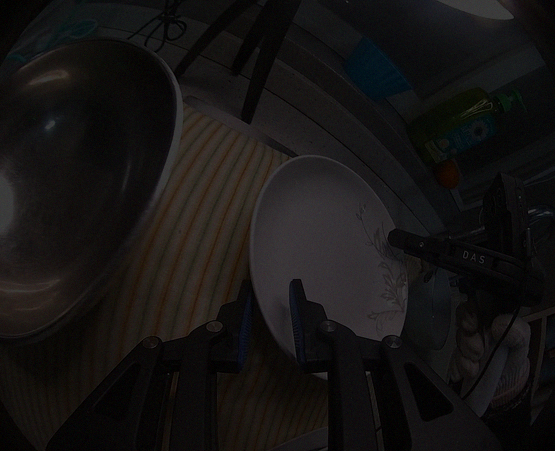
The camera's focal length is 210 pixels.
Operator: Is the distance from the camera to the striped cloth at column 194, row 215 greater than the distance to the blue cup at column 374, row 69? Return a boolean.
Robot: false
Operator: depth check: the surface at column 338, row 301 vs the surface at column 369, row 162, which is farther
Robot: the surface at column 369, row 162
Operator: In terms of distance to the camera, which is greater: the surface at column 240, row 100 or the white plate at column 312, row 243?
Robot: the surface at column 240, row 100
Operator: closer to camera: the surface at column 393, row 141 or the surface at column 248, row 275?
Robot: the surface at column 248, row 275
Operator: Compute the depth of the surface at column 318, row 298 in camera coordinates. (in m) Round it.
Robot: 0.15 m
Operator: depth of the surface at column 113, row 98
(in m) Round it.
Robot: 0.07 m
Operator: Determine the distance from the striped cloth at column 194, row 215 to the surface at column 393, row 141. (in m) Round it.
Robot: 0.33 m
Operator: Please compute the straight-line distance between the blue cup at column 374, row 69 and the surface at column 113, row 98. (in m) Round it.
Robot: 0.30 m
